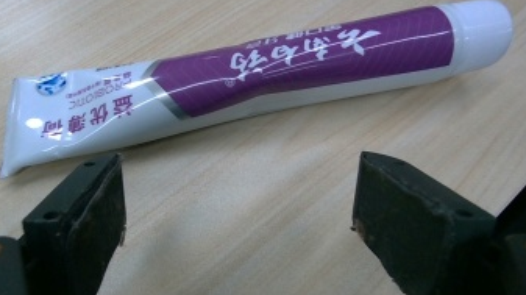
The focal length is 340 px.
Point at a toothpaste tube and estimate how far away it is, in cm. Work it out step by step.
Position in the image: (91, 111)
Opposite edges: (7, 128), (508, 17)
Span in pixels = sqrt((508 - 7)^2 + (128 - 17)^2) = 513 px
Actual span: about 19.7 cm
Depth = focal length * actual span / span in pixels = 340 * 19.7 / 513 = 13.1 cm
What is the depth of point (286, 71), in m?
0.124
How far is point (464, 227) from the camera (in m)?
0.062
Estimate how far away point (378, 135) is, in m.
0.138
